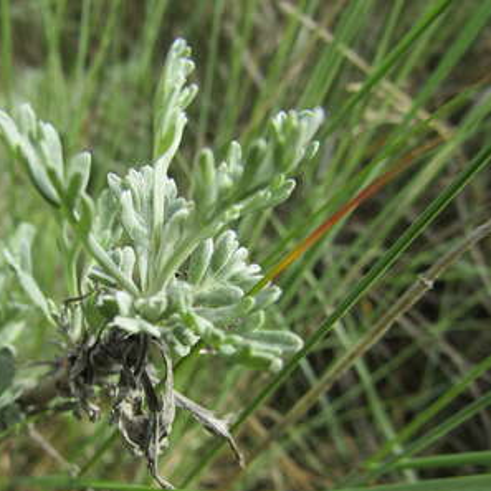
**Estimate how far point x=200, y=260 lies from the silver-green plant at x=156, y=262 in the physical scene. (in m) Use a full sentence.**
Point x=200, y=260 lies at a distance from the silver-green plant at x=156, y=262 of about 0.005 m.

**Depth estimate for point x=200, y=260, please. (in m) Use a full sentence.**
In camera coordinates, point x=200, y=260 has a depth of 0.088 m.

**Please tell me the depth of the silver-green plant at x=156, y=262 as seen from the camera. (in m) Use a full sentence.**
The camera sees the silver-green plant at x=156, y=262 at a depth of 0.088 m.

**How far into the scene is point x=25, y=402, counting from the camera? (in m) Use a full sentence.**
The distance from the camera to point x=25, y=402 is 0.107 m.

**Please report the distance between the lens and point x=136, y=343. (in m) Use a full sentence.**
Seen from the camera, point x=136, y=343 lies at a depth of 0.087 m.

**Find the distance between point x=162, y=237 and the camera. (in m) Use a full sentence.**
The z-distance from the camera to point x=162, y=237 is 0.086 m.

